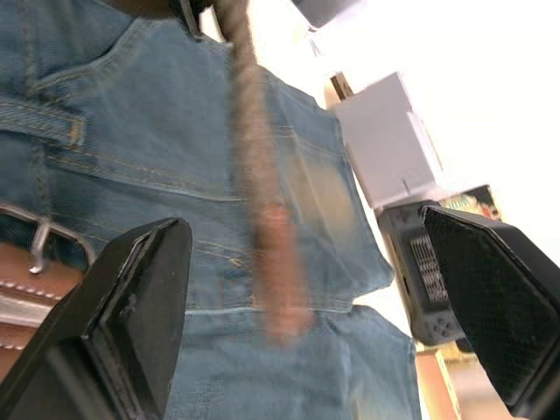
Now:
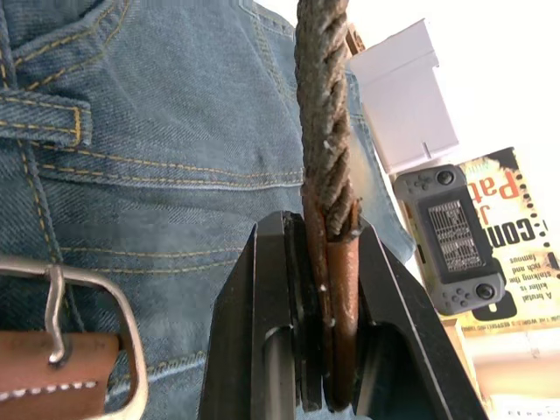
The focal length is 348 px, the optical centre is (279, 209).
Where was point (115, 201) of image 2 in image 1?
[96, 187]
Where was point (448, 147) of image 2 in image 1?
[425, 184]
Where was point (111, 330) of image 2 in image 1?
[80, 268]
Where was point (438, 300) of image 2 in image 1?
[421, 330]
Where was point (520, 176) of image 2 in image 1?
[495, 211]
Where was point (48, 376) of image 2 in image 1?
[29, 280]
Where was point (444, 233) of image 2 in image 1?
[426, 264]
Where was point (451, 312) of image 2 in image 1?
[433, 343]
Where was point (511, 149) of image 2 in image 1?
[486, 186]
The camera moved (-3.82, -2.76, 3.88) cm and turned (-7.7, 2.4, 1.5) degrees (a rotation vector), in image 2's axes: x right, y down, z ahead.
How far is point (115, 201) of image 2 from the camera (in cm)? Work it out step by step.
Same point in image 1: (96, 187)
Lens distortion: small
With the camera's turn undone = (96, 187) rotated by (7.7, -2.4, -1.5) degrees = (72, 143)
Disparity in y = 143 - 201 = -58 px
Pixels from centre = 143 - 209 = -66 px
Depth = (focal length * move down - pixels from centre * move ahead) / disparity = (348 * (-2.76) - (-66) * 3.88) / (-58) = (-960.48 - (-256.08)) / (-58) = -704.4 / (-58) = 12.1 cm
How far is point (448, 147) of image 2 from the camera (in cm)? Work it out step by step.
Same point in image 1: (425, 184)
Lens distortion: small
With the camera's turn undone = (425, 184) rotated by (7.7, -2.4, -1.5) degrees = (409, 133)
Disparity in x = 409 - 448 = -39 px
Pixels from centre = 409 - 279 = 130 px
Depth = (focal length * move right - pixels from centre * move ahead) / disparity = (348 * (-3.82) - 130 * 3.88) / (-39) = (-1329.36 - 504.4) / (-39) = -1833.76 / (-39) = 47.0 cm
